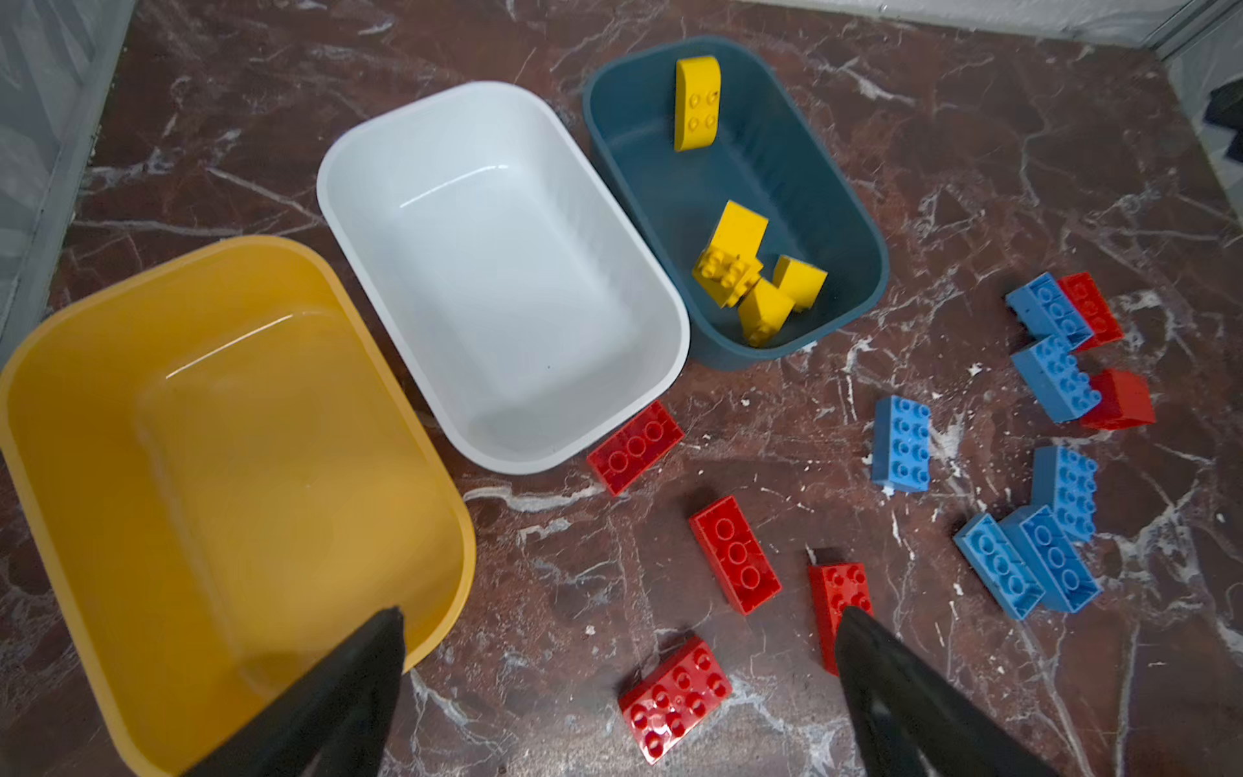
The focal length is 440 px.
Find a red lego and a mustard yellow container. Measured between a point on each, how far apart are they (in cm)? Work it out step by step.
Red lego: at (672, 693), depth ≈ 26.4 cm
Mustard yellow container: at (201, 438), depth ≈ 27.6 cm
Gap across the image ≈ 33.0 cm
Depth gap = 27.6 − 26.4 = 1.2 cm
Straight-line distance = √(gap across the image² + depth gap²) = √(33.0² + 1.2²) = 33.0 cm
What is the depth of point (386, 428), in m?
0.293
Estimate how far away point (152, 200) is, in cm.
31.7
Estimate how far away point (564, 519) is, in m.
0.299
